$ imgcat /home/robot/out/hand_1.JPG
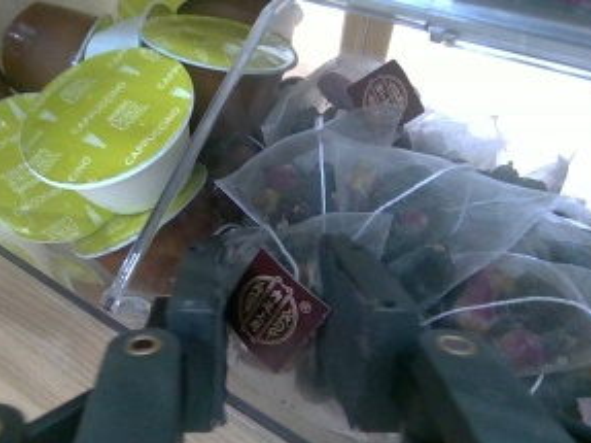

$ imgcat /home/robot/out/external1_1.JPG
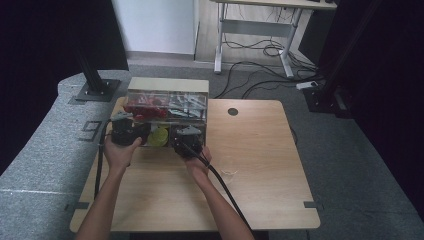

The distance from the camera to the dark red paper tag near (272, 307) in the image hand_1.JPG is 3.4 in.
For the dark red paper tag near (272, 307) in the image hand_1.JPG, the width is 0.7 in.
